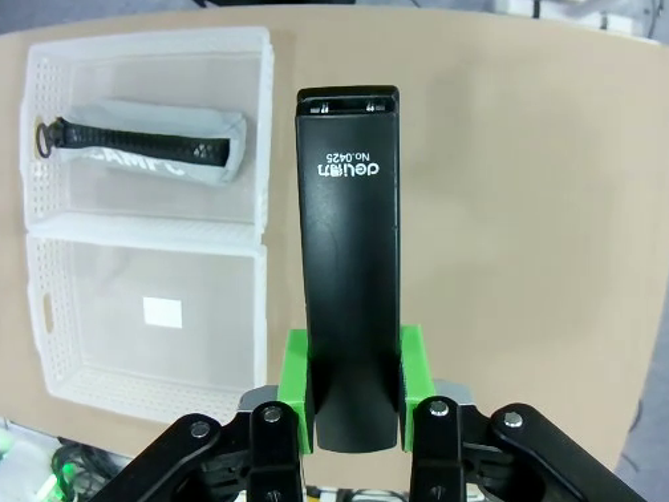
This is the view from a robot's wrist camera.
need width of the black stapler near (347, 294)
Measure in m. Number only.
0.024
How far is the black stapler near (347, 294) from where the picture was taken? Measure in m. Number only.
0.122
